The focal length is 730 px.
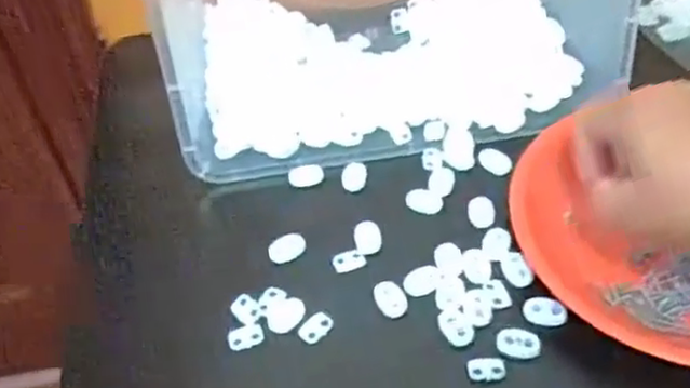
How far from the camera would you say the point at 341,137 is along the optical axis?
493mm

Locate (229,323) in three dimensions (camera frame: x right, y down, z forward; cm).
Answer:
(-6.5, 7.3, 40.7)

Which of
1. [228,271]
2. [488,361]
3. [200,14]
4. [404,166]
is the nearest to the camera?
[488,361]

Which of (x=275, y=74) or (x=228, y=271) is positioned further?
(x=275, y=74)

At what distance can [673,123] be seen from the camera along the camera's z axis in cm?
36.8

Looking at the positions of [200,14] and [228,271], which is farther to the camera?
[200,14]

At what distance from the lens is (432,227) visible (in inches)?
17.54

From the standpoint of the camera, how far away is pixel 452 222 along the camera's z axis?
1.470 feet

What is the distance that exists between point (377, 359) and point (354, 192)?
4.69 inches

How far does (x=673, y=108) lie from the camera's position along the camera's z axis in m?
0.373

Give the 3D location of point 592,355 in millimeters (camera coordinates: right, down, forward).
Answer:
(127, 83, 375)

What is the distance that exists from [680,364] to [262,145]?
0.928 ft

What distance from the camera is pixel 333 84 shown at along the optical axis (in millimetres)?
531

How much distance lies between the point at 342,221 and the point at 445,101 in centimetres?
11.9

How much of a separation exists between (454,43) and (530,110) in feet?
0.298

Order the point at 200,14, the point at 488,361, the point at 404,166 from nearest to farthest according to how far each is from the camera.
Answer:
1. the point at 488,361
2. the point at 404,166
3. the point at 200,14

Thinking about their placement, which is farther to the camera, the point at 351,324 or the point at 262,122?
the point at 262,122

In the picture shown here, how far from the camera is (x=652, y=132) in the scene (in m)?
0.371

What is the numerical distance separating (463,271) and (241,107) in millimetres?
198

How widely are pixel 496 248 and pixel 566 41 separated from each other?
19.0 cm

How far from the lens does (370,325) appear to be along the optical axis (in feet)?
1.327

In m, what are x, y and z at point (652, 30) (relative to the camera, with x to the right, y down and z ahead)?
(0.236, -0.125, 0.561)

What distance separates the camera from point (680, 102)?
373 millimetres
